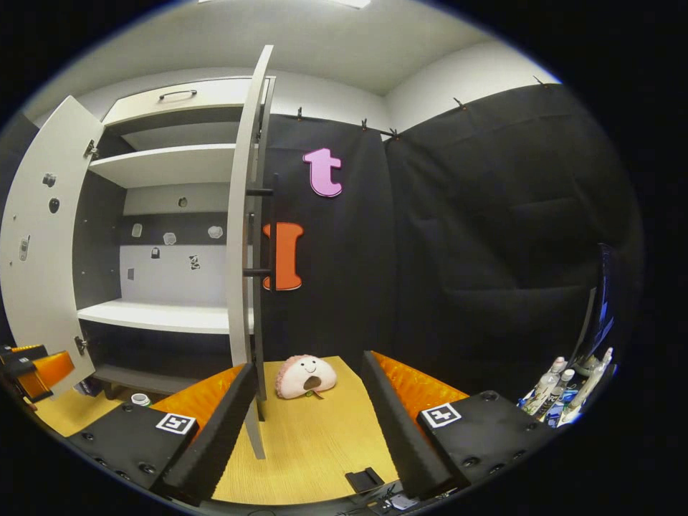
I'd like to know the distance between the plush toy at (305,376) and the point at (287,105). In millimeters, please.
1675

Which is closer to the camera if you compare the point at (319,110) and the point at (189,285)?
point at (189,285)

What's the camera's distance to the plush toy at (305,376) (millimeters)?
619

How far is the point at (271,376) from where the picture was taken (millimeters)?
716

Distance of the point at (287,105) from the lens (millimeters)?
1163

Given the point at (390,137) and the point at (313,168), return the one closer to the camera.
point at (313,168)

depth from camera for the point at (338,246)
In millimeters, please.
1051

